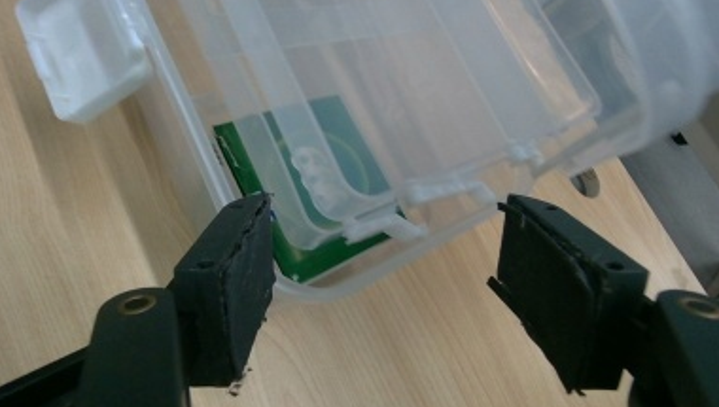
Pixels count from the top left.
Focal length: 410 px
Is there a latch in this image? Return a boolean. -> True
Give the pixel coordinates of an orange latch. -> I can't find the orange latch in this picture.
